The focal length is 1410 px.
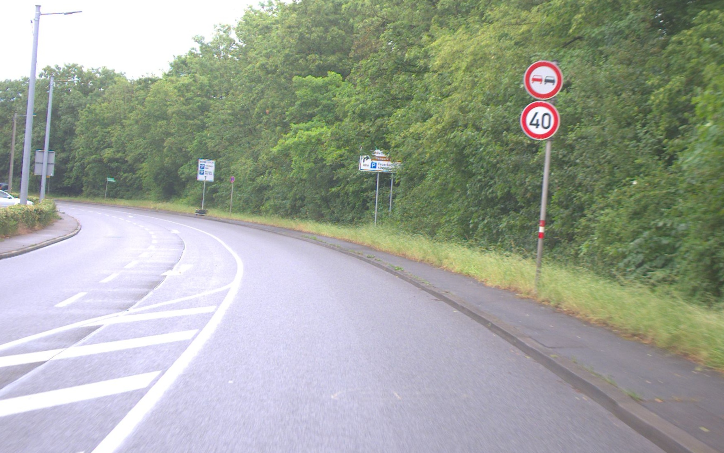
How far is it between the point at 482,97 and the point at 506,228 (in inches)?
135

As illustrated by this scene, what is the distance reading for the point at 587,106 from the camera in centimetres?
2661

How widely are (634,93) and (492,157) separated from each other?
10.3 m

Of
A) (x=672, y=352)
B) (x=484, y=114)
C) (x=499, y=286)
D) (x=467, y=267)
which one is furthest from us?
(x=484, y=114)

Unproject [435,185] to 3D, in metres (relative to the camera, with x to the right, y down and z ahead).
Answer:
(2.37, -1.30, 45.62)

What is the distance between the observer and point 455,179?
137 feet

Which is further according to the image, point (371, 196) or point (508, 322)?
point (371, 196)

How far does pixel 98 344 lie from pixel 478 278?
13.4 m

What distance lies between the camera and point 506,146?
32175 millimetres

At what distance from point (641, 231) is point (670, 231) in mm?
460

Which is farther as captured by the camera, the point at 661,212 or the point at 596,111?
the point at 596,111

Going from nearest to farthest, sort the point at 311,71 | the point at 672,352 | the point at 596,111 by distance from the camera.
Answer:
the point at 672,352 < the point at 596,111 < the point at 311,71

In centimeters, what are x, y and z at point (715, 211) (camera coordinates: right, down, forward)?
(478, -21, 1897)

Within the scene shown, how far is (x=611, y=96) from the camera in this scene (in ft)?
78.8

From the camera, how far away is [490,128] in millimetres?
36149

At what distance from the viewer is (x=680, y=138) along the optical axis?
2576 cm

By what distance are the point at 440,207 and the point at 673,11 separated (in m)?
18.1

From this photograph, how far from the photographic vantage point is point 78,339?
15364 millimetres

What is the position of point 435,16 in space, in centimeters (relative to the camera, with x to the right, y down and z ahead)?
(256, -734, 4943)

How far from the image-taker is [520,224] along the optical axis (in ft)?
110

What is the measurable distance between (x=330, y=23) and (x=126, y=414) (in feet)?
225

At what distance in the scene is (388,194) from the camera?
61.2 m

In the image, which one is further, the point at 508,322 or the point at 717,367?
the point at 508,322
